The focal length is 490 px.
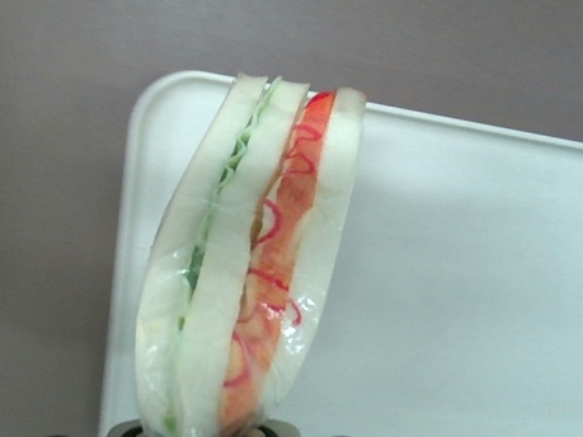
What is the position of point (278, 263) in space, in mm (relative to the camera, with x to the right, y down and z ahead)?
(-3, 11, 123)

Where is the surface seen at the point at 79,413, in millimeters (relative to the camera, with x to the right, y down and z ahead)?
(-139, 128, 307)

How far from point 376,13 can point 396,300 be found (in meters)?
0.159

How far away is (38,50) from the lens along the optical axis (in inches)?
9.95

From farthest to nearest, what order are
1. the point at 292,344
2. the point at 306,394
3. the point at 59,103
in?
the point at 306,394 > the point at 59,103 > the point at 292,344

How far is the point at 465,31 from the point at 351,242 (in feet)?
0.408

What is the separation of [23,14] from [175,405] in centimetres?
23.4

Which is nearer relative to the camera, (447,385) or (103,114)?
(103,114)

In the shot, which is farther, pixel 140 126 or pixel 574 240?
pixel 574 240

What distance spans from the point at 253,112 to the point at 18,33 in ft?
0.590

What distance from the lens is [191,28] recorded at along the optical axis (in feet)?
0.837

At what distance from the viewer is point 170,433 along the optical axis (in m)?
0.106

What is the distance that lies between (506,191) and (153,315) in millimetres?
231

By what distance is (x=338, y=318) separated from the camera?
29.8 centimetres

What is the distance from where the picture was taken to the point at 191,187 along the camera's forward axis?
13.1cm

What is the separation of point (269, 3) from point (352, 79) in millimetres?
57

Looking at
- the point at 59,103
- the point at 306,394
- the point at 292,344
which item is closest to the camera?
the point at 292,344

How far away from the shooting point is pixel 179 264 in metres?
0.119

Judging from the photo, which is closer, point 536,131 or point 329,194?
point 329,194

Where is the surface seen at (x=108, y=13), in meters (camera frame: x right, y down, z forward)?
(-0.095, -0.106, 0.251)

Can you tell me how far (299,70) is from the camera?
0.263m

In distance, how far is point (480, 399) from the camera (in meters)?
0.316

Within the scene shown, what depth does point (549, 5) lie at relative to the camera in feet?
0.862
